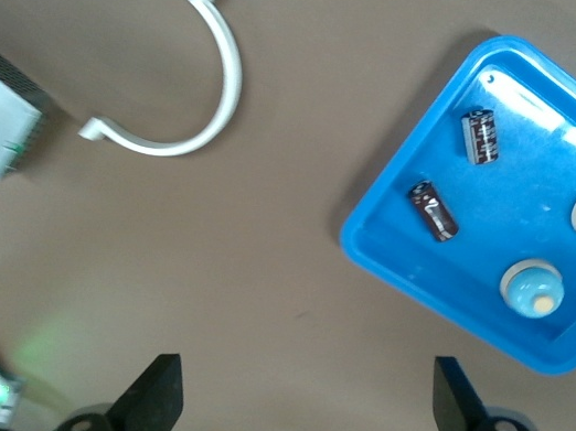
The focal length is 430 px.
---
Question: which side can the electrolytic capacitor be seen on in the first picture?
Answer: right

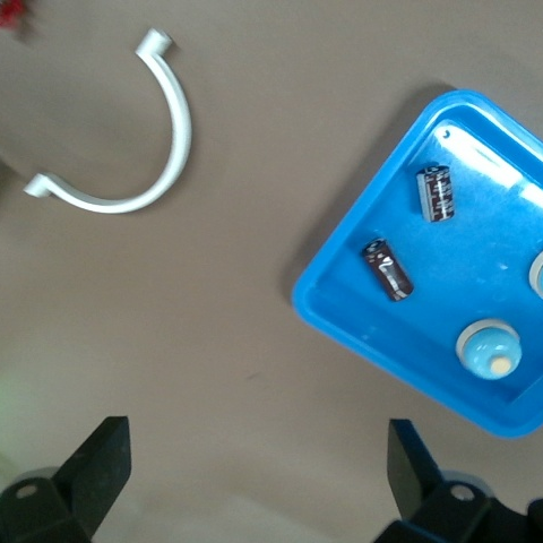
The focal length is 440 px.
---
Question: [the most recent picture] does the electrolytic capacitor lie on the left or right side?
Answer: right

